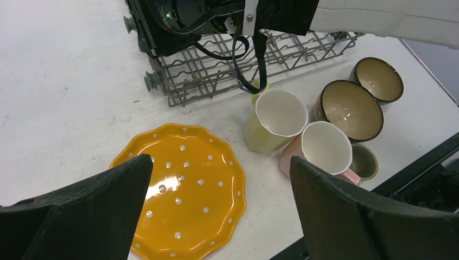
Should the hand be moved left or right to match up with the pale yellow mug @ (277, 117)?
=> right
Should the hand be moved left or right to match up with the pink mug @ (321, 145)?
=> right
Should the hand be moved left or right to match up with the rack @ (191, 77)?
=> left
